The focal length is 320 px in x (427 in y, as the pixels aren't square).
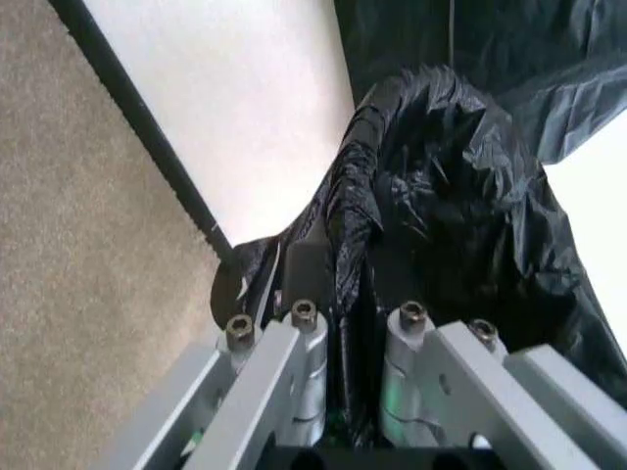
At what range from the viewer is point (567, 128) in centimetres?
34.9

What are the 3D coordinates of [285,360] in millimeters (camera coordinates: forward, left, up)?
(73, 6, -21)

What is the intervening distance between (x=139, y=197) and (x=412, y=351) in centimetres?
60.4

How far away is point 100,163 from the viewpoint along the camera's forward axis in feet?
1.67

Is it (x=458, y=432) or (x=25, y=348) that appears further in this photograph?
(x=25, y=348)

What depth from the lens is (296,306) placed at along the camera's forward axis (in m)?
0.09

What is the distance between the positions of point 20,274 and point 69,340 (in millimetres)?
96

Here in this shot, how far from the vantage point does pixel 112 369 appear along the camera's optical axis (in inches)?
20.68

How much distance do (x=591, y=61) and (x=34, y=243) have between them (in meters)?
0.67

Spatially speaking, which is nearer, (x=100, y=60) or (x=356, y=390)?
(x=356, y=390)

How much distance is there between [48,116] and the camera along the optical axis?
1.449 ft

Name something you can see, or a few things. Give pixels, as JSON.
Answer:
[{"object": "garbage bag", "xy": [430, 196]}]

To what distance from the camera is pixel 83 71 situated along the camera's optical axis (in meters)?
0.49

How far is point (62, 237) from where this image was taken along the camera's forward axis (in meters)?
0.46

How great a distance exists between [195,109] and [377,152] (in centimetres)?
43.7

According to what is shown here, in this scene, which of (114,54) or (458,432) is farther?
(114,54)

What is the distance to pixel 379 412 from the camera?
101mm

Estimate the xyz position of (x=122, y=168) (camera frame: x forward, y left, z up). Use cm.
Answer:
(54.6, 32.8, 9.1)
